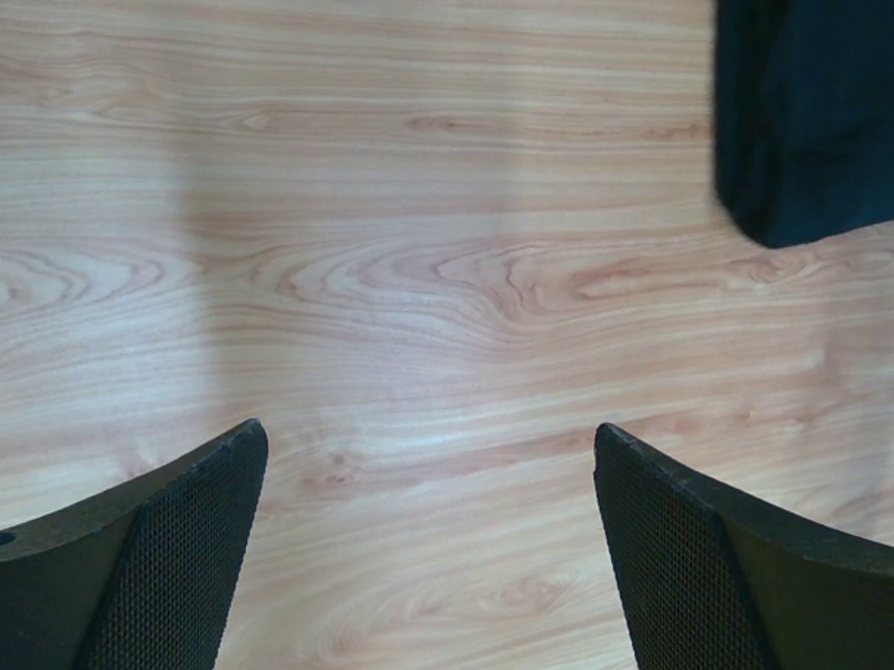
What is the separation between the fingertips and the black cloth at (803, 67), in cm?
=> 32.5
